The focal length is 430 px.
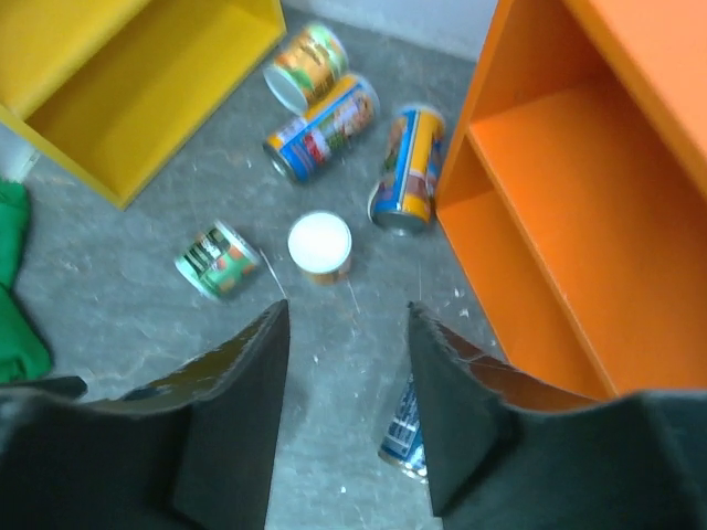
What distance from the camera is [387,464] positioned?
457 millimetres

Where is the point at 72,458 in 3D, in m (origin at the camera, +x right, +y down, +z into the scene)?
(-0.026, 0.018, 0.040)

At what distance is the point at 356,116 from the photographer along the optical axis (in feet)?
1.708

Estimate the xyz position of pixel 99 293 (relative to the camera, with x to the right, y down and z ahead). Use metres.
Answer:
(-0.308, 0.033, 0.521)

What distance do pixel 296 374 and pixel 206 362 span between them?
406 millimetres

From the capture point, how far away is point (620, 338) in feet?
0.990

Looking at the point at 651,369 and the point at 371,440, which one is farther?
the point at 371,440

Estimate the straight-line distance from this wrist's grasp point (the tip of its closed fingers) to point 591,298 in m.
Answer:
0.238

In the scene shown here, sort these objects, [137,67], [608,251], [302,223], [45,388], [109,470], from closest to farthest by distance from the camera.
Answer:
[109,470]
[45,388]
[608,251]
[302,223]
[137,67]

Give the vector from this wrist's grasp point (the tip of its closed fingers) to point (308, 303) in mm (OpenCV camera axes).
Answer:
(-51, 26, 360)

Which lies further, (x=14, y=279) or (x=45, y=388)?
(x=14, y=279)

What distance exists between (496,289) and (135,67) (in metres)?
0.571

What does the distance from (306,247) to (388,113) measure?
0.248 m

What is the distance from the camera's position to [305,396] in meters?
0.478

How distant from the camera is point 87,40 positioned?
0.397m

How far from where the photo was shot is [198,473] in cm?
6.3

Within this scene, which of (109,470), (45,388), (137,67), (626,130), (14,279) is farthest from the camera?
(137,67)

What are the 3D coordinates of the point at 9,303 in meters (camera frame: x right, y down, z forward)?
(-0.403, 0.043, 0.500)

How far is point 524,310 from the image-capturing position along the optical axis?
19.16 inches

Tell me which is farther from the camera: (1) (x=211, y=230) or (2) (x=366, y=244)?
(2) (x=366, y=244)

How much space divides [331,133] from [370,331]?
0.239m

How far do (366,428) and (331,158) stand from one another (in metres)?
0.335

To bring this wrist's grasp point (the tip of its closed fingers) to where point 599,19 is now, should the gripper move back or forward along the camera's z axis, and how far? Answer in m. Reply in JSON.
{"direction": "forward", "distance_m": 0.044}

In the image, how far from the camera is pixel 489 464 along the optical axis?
0.065 m

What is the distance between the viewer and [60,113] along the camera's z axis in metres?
0.581

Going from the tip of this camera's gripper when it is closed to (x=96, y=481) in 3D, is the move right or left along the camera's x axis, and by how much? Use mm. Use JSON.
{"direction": "left", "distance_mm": 24}

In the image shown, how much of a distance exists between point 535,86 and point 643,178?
0.112 metres
